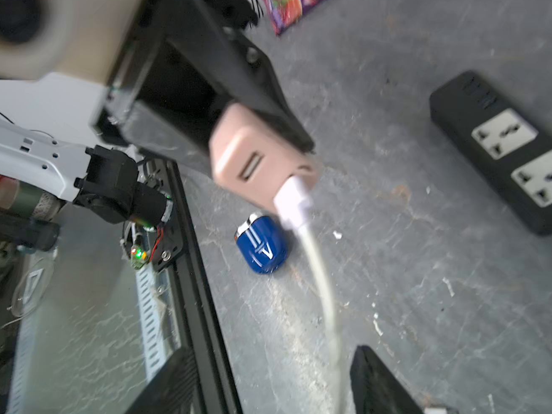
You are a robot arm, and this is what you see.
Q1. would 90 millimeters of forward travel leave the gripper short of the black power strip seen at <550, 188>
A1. Yes.

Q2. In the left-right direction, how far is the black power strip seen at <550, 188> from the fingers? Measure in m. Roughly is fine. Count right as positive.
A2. +0.21

